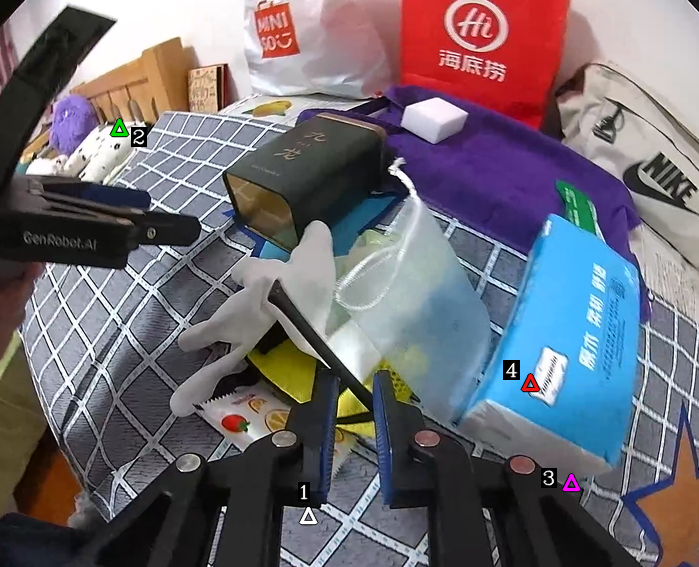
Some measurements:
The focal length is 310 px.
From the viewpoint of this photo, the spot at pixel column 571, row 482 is 0.120 metres away.
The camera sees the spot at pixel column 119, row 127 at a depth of 0.961 metres.
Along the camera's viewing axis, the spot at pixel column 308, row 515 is 0.134 metres out.
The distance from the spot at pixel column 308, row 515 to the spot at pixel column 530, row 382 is 0.134 metres.
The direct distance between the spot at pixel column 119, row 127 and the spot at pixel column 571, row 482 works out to 1.634 metres.
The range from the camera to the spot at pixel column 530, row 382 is 0.118 metres.
